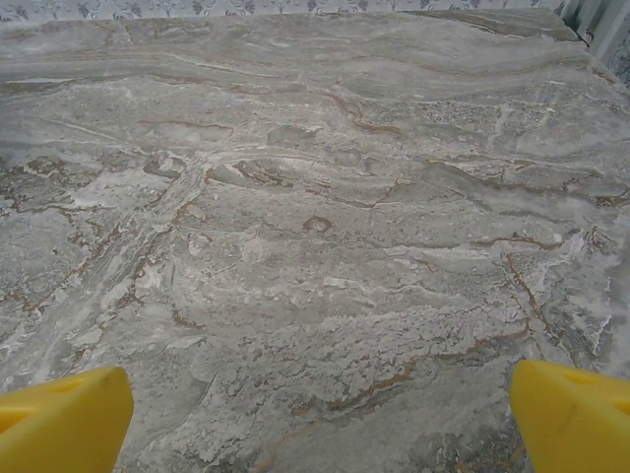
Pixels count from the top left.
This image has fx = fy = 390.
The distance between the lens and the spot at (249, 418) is 5.8in.
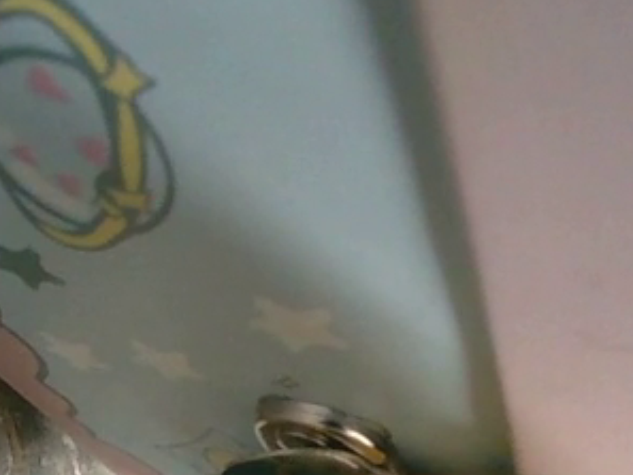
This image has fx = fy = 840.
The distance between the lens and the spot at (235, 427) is 3.5in.
